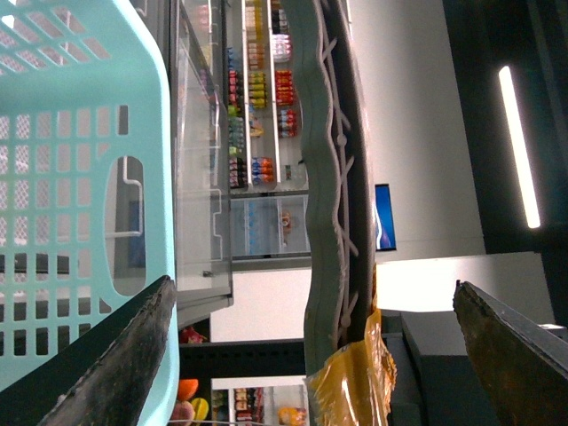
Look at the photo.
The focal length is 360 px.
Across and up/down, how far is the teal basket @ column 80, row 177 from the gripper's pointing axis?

You'd move 0.171 m left and 0.044 m down.

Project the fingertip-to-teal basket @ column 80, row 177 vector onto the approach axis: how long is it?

About 0.182 m, forward only.

